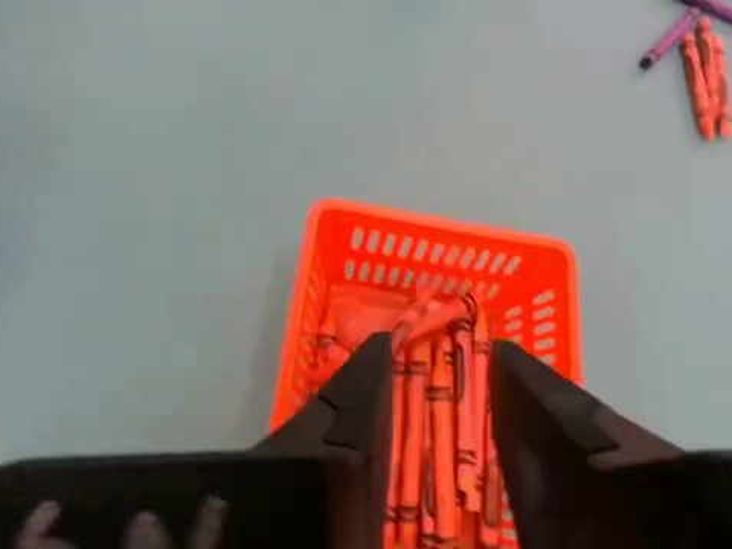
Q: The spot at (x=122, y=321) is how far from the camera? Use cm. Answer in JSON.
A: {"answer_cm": 22.6}
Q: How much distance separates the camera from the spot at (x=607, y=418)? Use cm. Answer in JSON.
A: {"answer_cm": 6.7}
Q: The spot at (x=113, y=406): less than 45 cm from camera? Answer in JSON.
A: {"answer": true}
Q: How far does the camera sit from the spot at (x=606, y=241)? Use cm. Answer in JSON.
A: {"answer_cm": 28.0}
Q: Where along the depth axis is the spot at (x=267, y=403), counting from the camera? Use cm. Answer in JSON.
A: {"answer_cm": 22.1}
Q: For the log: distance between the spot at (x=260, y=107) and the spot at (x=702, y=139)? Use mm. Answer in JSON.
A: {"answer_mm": 295}
